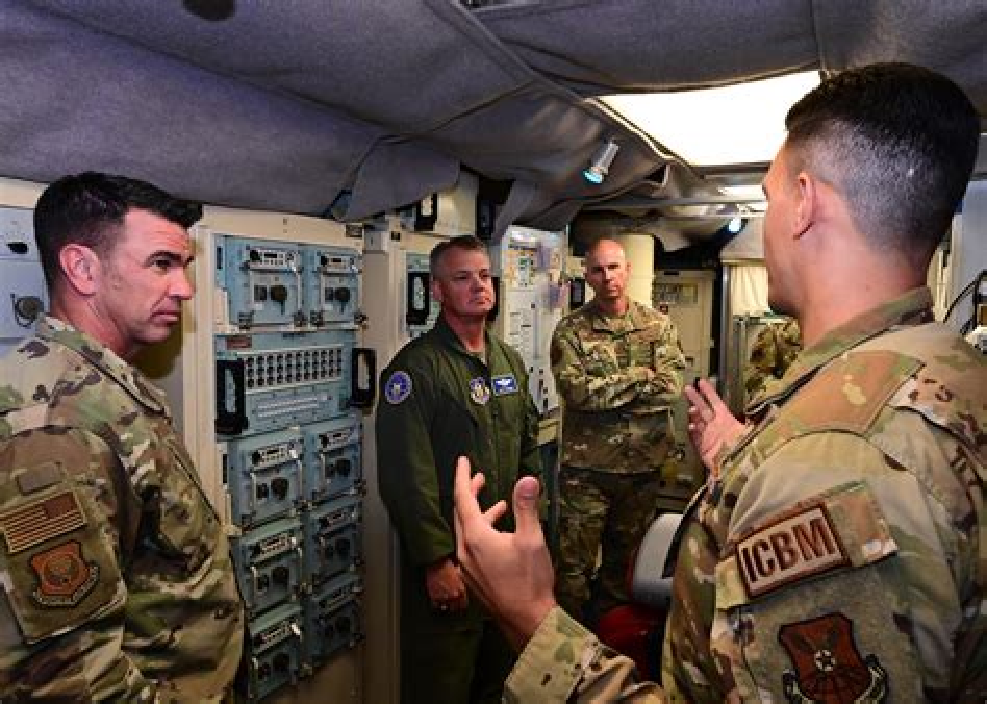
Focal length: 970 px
> which one closer to camera, the military officer in camouflage uniform at (611, 428) or the fluorescent ceiling light at (719, 119)?
the fluorescent ceiling light
